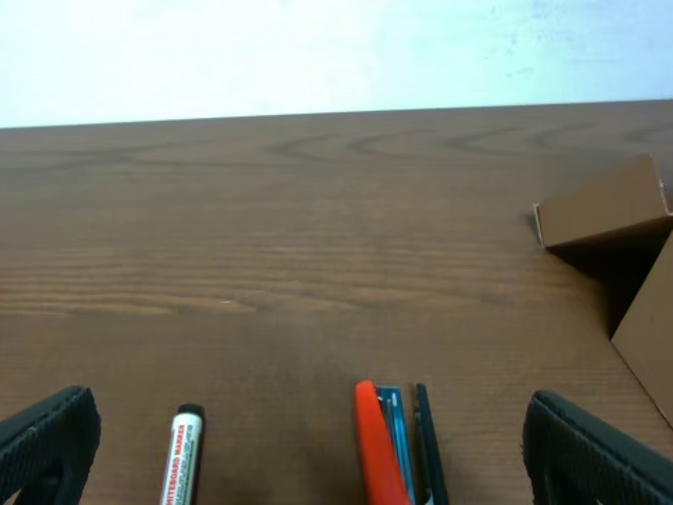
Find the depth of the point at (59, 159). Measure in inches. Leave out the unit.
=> 20.1
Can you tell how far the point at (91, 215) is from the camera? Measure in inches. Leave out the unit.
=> 16.5
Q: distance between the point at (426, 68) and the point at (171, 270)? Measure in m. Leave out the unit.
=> 0.393
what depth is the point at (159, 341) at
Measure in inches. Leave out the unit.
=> 11.9
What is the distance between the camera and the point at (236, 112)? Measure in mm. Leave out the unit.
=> 582
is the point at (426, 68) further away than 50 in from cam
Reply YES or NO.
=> NO
